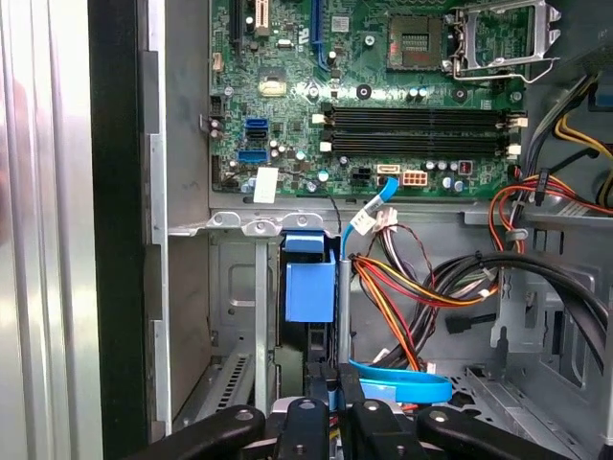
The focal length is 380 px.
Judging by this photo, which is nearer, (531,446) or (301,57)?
(531,446)

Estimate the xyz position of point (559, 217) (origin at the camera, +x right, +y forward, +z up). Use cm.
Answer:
(16.4, 24.2, 1.2)

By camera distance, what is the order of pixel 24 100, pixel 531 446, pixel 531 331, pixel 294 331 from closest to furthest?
pixel 531 446 < pixel 294 331 < pixel 531 331 < pixel 24 100

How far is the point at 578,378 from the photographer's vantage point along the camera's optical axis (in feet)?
0.938

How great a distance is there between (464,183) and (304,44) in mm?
165

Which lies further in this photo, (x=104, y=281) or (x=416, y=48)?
(x=416, y=48)

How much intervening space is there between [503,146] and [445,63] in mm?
78

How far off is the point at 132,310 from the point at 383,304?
0.159 meters

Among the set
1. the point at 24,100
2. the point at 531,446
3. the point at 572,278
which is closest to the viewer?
the point at 531,446

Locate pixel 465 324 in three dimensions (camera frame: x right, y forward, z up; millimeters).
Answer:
(135, 322, -76)

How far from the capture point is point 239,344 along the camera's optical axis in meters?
0.327

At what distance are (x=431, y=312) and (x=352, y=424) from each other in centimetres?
17.1

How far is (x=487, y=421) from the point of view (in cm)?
25.7

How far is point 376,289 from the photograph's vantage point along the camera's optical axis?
25.8 cm

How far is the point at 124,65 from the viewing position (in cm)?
14.3

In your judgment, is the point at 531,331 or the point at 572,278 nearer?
the point at 572,278

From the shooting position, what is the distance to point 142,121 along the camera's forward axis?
148mm

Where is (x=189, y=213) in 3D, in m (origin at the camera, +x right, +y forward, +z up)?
(-0.081, 0.262, 0.015)

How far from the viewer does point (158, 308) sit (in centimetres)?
15.9

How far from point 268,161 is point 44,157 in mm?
196

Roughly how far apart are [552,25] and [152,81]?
0.921ft

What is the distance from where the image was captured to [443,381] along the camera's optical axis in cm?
17.5

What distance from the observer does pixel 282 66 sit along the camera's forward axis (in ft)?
0.967
